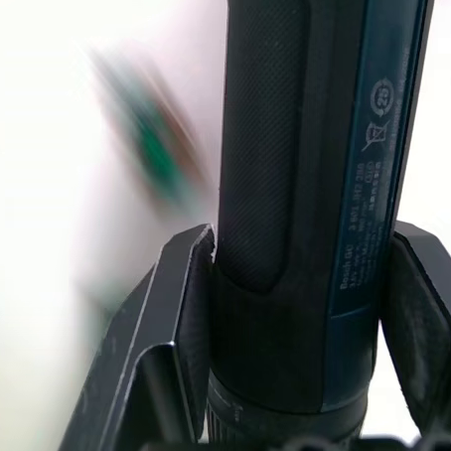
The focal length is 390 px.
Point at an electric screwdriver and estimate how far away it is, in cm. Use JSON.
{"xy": [326, 48], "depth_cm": 5.9}
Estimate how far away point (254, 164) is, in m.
0.068
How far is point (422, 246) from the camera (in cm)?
7.3
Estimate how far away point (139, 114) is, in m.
0.140
